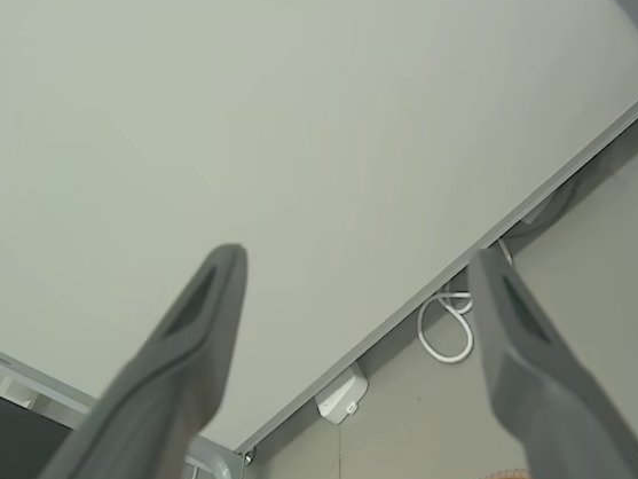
what's the real distance pixel x=582, y=322 to pixel x=412, y=221
In centimetres, please. Write numbers in words.
Answer: Twenty-five centimetres.
Of pixel x=582, y=322 and pixel x=412, y=221, is the latter farther from the camera?
Answer: Yes.
Would pixel x=363, y=273 be farther from the viewpoint than pixel x=629, y=281?
Answer: Yes.
Depth estimate for pixel x=527, y=78, please. In centimetres, please. Write numbers in words.
Answer: Sixty-seven centimetres.
So how far away from us is pixel x=365, y=156 in this picture? In centimetres, please. Write numbers in words.
Answer: Seventy-two centimetres.
Measure the straight-line distance from pixel x=365, y=156 to pixel x=527, y=78. In centimetres, please. Write numbers in words.
Answer: Twenty-two centimetres.
In the actual world, pixel x=363, y=273 is how far from pixel x=629, y=281? In centimetres, please. Write numbers in words.
Answer: Thirty-five centimetres.
